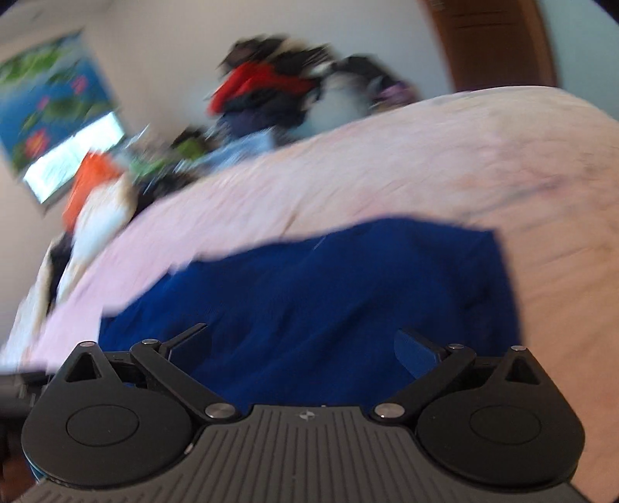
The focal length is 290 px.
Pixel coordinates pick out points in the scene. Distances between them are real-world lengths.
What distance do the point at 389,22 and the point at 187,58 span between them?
1786 mm

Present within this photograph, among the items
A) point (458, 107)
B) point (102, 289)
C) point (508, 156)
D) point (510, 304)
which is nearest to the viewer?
point (510, 304)

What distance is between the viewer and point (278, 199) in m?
0.40

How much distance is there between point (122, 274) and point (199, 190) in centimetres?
27.7

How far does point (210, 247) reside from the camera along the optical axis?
1.235 feet

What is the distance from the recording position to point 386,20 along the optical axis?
1.50 metres

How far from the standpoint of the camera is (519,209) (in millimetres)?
188

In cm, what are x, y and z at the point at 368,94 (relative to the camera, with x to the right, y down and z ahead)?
(40.4, -106.3, 163.9)

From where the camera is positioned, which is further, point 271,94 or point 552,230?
point 271,94

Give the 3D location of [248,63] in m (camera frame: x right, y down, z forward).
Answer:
(-0.346, -1.177, 1.443)

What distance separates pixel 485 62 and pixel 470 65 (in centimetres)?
13.2

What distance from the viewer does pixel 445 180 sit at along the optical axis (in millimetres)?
267

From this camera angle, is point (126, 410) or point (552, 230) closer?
point (126, 410)

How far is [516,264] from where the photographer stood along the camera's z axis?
15.7cm

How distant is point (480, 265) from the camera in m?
0.16

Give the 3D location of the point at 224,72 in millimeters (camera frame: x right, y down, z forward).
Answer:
(-607, -1387, 1787)

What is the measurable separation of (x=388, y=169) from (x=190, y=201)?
17.86 inches

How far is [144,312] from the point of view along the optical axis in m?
0.30

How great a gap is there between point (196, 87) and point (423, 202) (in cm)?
278.4

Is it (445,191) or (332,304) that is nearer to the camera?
(332,304)

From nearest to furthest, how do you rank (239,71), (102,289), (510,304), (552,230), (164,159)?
1. (510,304)
2. (552,230)
3. (102,289)
4. (239,71)
5. (164,159)

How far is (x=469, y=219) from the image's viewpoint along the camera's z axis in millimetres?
210

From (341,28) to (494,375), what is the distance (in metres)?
2.34
